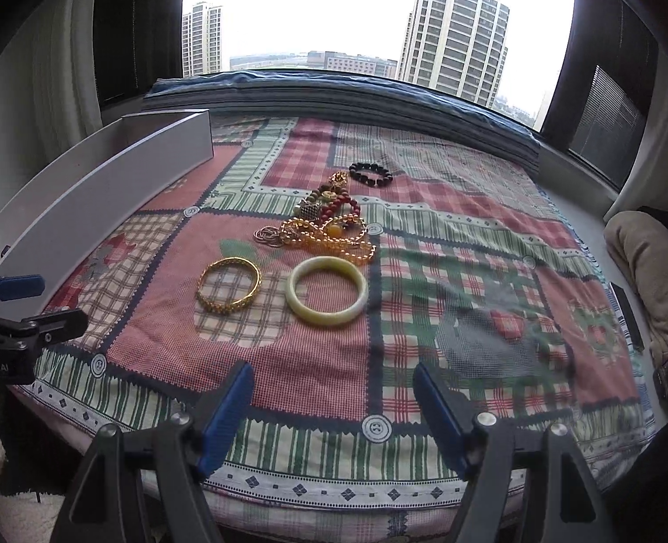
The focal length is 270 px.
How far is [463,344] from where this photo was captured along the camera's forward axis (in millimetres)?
233

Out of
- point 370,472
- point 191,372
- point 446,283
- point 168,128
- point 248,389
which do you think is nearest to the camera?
point 248,389

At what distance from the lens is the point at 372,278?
27.8 centimetres

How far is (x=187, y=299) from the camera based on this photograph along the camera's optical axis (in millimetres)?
240

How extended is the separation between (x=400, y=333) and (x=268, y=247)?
17.0 centimetres

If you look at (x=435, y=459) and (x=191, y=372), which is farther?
(x=191, y=372)

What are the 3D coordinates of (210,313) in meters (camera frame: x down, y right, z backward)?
(0.038, -0.116, -0.234)

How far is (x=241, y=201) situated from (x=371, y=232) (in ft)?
0.606

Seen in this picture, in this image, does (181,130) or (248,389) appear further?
(181,130)

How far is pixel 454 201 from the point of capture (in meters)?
0.411

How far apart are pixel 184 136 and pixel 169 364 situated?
0.373 m

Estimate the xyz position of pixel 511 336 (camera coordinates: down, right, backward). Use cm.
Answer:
(6.5, 19.0, -23.8)

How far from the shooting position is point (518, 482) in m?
0.134

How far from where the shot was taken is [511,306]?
0.274 metres

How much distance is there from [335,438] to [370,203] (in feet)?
0.995

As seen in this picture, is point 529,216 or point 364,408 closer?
point 364,408

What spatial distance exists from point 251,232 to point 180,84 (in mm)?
719

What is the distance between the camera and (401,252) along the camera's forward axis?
1.016 feet

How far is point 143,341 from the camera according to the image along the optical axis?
19.7 centimetres

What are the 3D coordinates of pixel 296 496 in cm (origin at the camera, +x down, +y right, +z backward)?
(15.1, -2.6, -13.6)

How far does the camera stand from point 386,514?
0.130 m

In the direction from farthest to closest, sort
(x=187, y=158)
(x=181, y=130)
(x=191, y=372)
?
(x=187, y=158), (x=181, y=130), (x=191, y=372)
